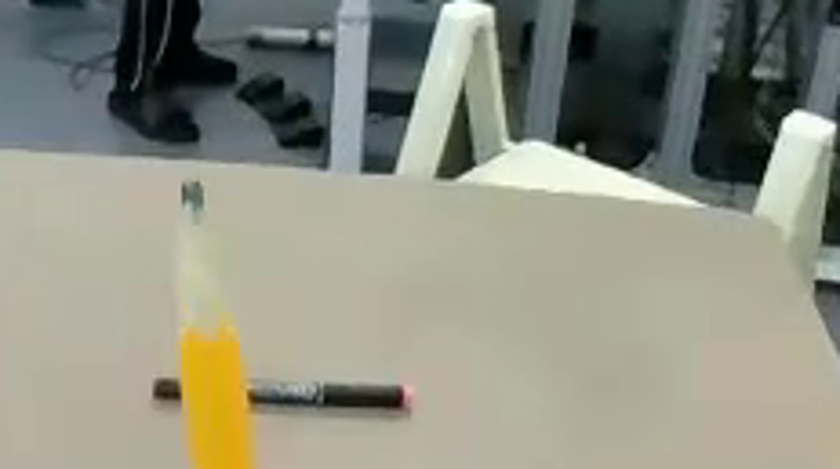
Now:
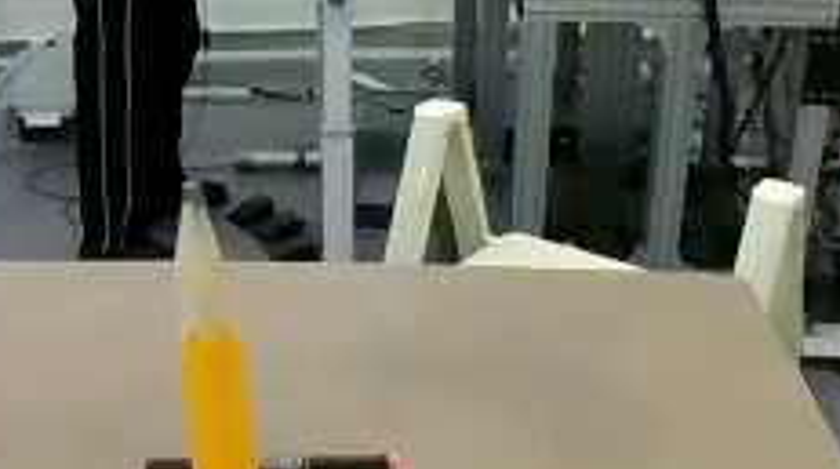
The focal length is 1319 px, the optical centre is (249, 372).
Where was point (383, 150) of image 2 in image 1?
[400, 38]
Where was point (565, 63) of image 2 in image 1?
out of view
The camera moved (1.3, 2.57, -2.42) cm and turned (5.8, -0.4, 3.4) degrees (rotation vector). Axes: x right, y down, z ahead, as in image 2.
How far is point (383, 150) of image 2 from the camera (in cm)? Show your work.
In image 1: (400, 38)
Lens distortion: too large to triangulate
Depth by eye ≈ 350.5 cm
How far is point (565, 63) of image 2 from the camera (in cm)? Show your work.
In image 1: out of view, so can't triangulate
Depth by eye ≈ 301.2 cm
